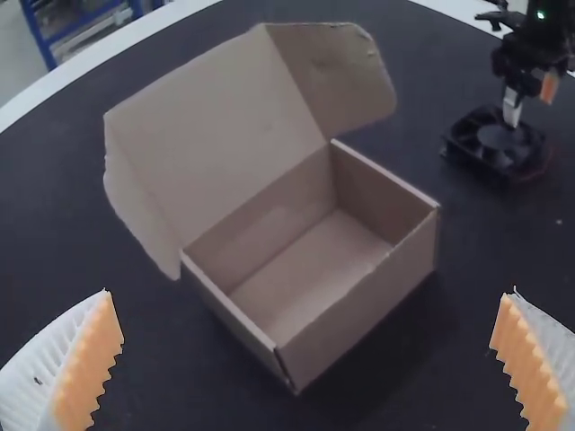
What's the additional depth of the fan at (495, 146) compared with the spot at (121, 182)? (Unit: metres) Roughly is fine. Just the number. 0.20
